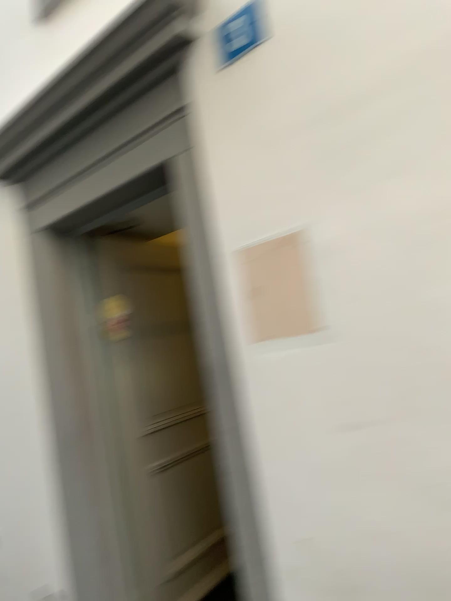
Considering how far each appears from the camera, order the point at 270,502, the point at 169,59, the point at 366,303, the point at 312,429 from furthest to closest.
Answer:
1. the point at 169,59
2. the point at 270,502
3. the point at 312,429
4. the point at 366,303

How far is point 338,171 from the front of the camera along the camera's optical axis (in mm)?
1496

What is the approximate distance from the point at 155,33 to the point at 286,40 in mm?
582

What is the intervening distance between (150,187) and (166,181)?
168 mm

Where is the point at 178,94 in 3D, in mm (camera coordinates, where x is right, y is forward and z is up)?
(-178, 1937, 774)

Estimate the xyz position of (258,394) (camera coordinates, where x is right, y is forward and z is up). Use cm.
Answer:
(12, 173, -35)

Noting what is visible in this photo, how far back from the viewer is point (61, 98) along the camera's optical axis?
88.3 inches

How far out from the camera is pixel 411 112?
1.34m

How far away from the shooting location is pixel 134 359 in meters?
3.11

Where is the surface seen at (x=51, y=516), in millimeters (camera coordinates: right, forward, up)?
(-901, 2613, -1162)

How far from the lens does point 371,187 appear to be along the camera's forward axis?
1430mm

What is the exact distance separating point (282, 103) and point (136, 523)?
2.39 m

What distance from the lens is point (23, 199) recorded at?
8.99 feet

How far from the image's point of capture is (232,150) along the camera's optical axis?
176 centimetres

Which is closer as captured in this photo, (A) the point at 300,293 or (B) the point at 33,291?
(A) the point at 300,293

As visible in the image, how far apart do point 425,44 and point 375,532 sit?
1356 mm

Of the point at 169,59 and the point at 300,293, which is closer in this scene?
the point at 300,293

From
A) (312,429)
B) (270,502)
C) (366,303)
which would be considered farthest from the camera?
(270,502)

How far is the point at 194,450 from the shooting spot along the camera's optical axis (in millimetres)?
3459

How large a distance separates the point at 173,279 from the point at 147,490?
4.71 feet

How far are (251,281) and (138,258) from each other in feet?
5.68

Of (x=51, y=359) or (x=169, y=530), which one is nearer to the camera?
(x=51, y=359)

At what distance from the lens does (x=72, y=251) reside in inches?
114
